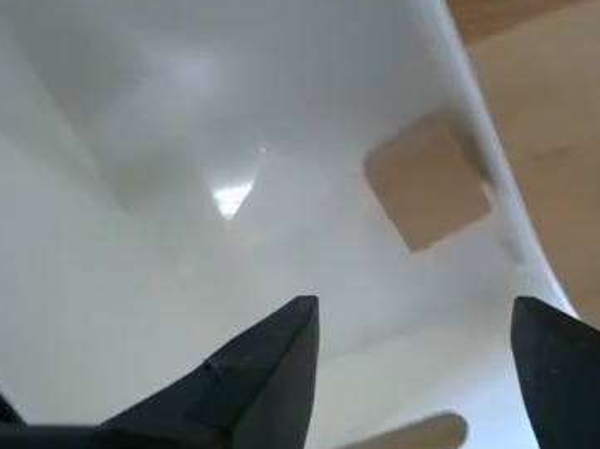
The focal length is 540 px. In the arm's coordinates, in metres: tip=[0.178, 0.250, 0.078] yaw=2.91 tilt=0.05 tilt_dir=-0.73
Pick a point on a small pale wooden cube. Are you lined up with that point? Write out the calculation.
Small pale wooden cube: at (422, 169)
Where the gripper would land: (416, 225)
Gap right in the image: about 0.001 m
Gap up in the image: about 0.019 m
Image right, in the arm's axes = (cos(yaw), sin(yaw)) = (cos(2.91), sin(2.91)) = (-0.973, 0.230)
Image up, in the arm's axes = (-sin(yaw), cos(yaw)) = (-0.230, -0.973)
Move = gap right * image right + gap up * image up = 0.001 * (-0.973, 0.230) + 0.019 * (-0.230, -0.973) = (-0.005, -0.018) m
New position = tip + move = (0.178, 0.250) + (-0.005, -0.018) = (0.173, 0.232) m
Distance to move = sqrt((-0.005)^2 + (-0.018)^2) = 0.019 m
Lined up (within 0.02 m)? 0.019 < 0.02, so yes
